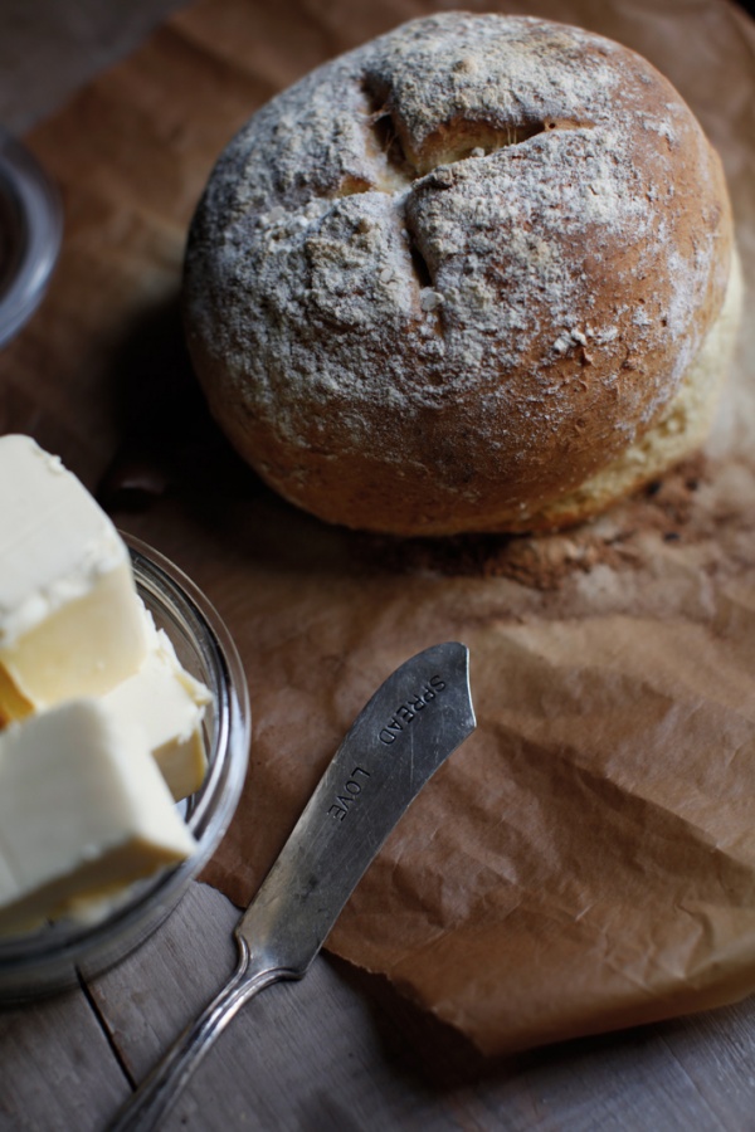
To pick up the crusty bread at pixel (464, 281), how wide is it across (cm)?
17.0 cm

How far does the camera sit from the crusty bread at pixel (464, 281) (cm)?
It's roughly 45.2 cm from the lens.

